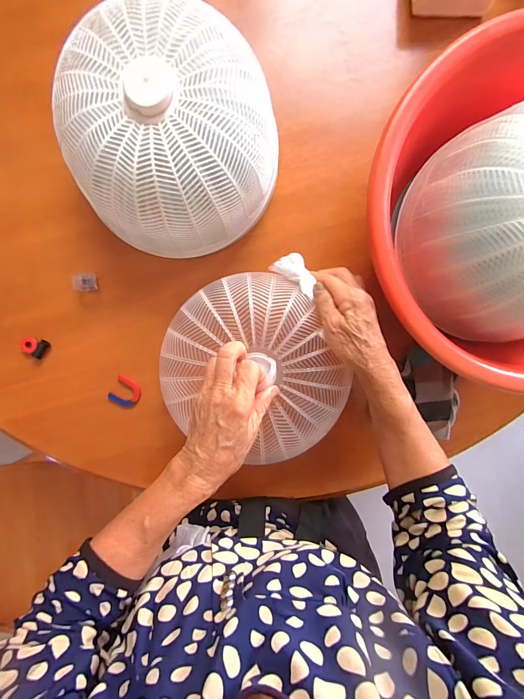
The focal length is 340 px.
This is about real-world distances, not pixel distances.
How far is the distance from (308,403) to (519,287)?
223mm

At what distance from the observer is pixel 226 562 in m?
0.302

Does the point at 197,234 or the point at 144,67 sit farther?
the point at 197,234

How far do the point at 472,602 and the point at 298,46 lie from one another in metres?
0.626

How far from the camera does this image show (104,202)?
14.65 inches

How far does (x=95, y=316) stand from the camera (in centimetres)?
46.3

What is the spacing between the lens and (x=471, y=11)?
18.18 inches

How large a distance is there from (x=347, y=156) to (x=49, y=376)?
0.499m

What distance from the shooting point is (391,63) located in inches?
18.45

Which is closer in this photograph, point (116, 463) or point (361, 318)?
point (361, 318)

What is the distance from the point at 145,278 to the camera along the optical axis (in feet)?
1.491

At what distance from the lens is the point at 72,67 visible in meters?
0.335

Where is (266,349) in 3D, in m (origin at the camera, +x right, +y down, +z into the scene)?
(0.004, 0.002, 0.366)

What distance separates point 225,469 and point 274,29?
54.8 cm

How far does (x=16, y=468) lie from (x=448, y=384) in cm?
90.0

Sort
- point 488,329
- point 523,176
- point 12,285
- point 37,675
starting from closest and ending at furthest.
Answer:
point 37,675, point 523,176, point 488,329, point 12,285

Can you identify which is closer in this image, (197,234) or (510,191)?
(510,191)

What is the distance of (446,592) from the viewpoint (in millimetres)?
255

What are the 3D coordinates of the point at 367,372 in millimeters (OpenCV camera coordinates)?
(104, 24, 342)

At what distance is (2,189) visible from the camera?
45.5 cm

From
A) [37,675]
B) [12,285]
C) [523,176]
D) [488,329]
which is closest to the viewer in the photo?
[37,675]

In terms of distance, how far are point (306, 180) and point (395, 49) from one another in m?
0.191

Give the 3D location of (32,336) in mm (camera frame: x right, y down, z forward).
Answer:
(-315, -16, 462)
